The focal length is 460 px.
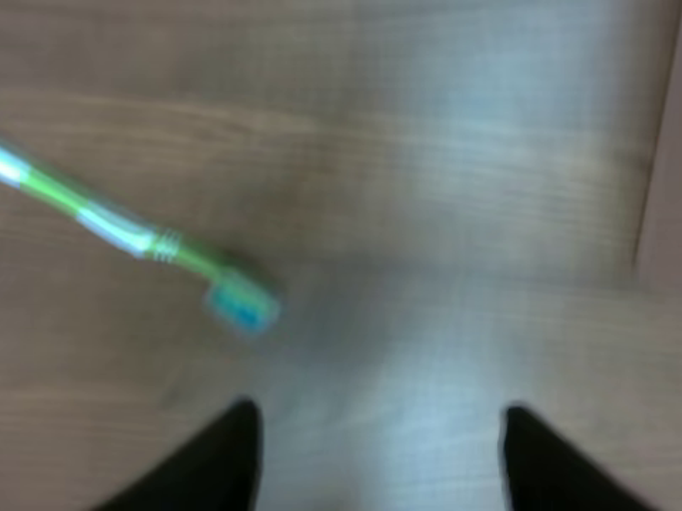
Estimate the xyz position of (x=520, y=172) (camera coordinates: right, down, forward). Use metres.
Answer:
(0.092, -0.042, 0.228)

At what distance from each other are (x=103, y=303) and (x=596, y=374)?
0.282 meters

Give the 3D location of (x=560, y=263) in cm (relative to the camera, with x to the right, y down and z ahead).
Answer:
(11.8, 0.4, 23.7)

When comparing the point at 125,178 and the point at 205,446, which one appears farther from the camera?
the point at 125,178

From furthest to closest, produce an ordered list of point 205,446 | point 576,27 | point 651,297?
point 651,297 → point 576,27 → point 205,446

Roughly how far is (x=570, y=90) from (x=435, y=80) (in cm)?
6.7

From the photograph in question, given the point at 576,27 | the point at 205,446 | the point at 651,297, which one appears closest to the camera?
the point at 205,446

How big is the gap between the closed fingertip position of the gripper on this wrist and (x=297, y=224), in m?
0.163

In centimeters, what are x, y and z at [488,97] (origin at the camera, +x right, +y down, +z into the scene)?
(7.2, -7.8, 22.1)

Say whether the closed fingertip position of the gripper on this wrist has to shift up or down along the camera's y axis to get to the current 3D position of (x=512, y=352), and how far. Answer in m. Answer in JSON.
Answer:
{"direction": "down", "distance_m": 0.021}

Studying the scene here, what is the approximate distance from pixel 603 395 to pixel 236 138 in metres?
0.248

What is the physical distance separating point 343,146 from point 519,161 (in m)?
0.090

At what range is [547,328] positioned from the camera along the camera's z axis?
246 mm

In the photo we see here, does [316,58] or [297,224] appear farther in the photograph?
[297,224]

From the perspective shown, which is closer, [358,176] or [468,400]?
[358,176]

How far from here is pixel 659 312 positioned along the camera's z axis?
0.237 metres

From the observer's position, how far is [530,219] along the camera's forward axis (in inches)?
9.18

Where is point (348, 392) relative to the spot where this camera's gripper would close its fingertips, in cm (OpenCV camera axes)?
(-0.3, 4.6, 17.4)

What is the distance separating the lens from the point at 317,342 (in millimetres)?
263

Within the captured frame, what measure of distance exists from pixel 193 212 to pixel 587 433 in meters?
0.258

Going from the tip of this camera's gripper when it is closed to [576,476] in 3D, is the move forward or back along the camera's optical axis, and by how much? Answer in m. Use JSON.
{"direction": "back", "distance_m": 0.034}

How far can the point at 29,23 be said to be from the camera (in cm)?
23.7

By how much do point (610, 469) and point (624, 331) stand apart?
0.297ft

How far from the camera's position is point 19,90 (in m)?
0.246

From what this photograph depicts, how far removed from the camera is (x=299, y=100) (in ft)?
0.759

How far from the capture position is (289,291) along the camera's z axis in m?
0.257

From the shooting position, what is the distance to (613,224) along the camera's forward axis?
0.750 feet
